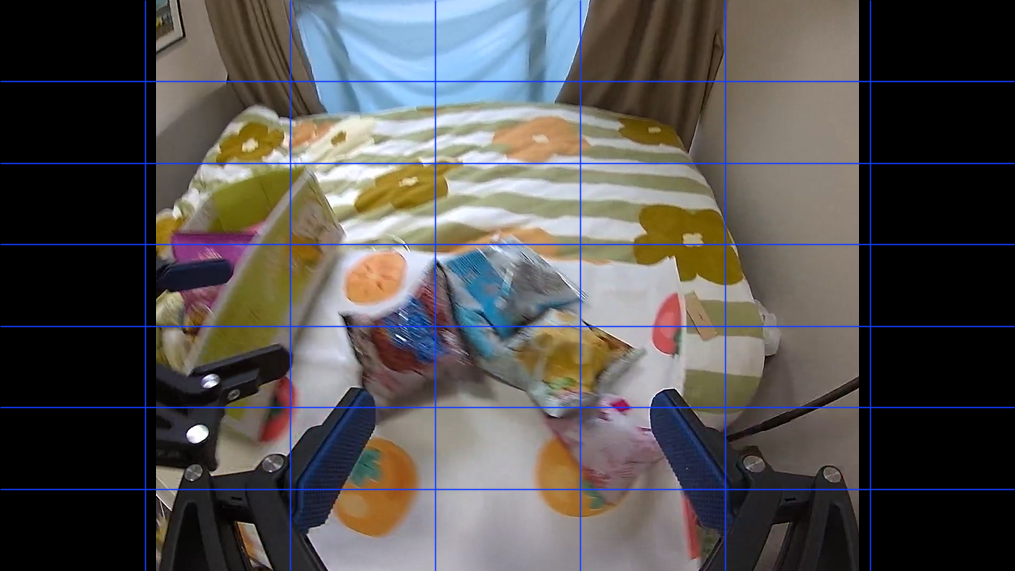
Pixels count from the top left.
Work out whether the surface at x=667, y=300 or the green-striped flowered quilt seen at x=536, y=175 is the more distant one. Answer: The green-striped flowered quilt seen at x=536, y=175
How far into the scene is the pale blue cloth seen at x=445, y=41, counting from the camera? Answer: 109.2 centimeters
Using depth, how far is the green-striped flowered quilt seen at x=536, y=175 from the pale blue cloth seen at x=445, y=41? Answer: 87.1 centimeters
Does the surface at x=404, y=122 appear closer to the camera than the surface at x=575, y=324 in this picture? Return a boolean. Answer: False
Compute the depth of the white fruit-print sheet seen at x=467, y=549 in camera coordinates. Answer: 20.0 centimeters
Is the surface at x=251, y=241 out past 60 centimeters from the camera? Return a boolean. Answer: False
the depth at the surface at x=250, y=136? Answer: 91.7 centimeters
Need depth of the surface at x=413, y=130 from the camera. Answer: 99.0 centimeters
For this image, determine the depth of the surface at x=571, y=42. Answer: 106.6 centimeters
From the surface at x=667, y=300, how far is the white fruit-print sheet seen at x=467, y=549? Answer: 31.3 centimeters
